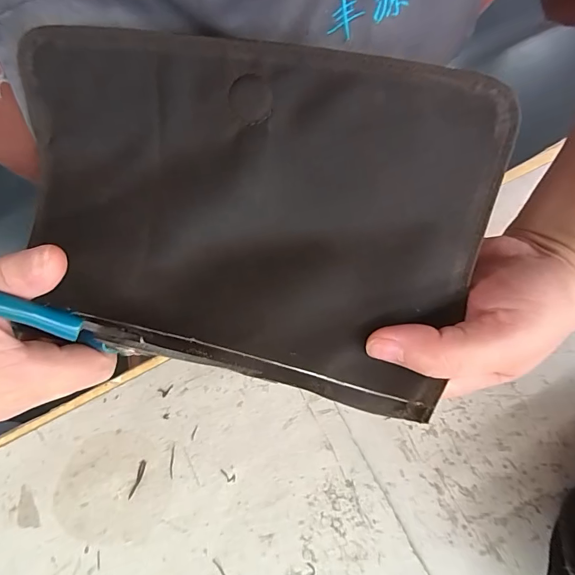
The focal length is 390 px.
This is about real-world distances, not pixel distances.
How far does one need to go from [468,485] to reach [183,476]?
191 millimetres

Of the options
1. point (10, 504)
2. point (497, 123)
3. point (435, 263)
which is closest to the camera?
point (497, 123)

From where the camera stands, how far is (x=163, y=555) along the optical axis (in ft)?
0.819

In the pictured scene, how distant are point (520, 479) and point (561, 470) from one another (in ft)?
0.096

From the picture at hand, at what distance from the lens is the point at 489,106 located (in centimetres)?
15.6

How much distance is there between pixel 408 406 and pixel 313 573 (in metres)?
0.160

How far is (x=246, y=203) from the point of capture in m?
0.184

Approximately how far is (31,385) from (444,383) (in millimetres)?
187

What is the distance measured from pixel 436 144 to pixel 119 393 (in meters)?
0.250

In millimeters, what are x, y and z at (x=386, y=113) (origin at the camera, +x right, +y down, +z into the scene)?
(42, -76, 164)

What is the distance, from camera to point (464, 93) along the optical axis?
15.5cm

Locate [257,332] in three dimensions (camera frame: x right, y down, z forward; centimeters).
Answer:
(-1.4, 1.9, 17.2)

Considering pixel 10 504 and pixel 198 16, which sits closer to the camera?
pixel 198 16

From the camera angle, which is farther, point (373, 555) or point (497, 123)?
point (373, 555)

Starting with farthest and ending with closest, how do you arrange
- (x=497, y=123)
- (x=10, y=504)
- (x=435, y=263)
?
1. (x=10, y=504)
2. (x=435, y=263)
3. (x=497, y=123)

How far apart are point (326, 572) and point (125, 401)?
171 mm

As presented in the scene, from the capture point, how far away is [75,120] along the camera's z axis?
0.182 metres

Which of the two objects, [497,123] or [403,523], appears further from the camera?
[403,523]

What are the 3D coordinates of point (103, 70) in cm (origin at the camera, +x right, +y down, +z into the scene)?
(-8.7, -10.3, 17.1)

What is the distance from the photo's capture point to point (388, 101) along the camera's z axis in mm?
161

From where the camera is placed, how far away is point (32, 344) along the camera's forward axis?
0.182 m

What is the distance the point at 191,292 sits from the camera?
0.597 feet

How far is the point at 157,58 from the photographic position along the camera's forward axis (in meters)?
0.166
